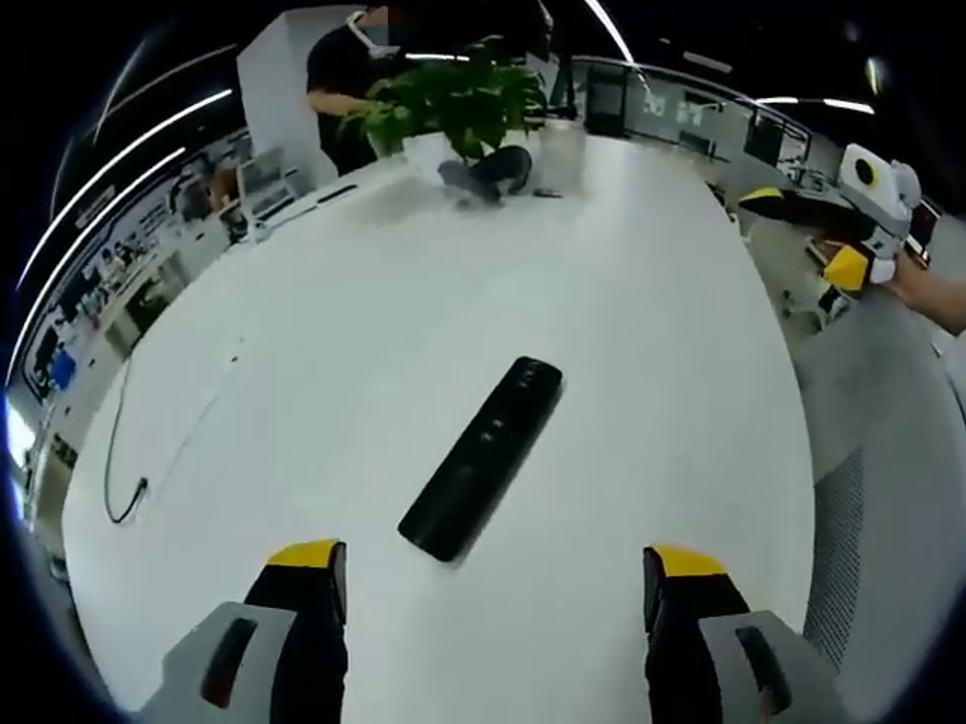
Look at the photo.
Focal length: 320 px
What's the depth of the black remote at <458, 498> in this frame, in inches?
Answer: 6.9 inches.
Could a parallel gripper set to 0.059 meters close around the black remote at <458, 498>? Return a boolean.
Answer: True
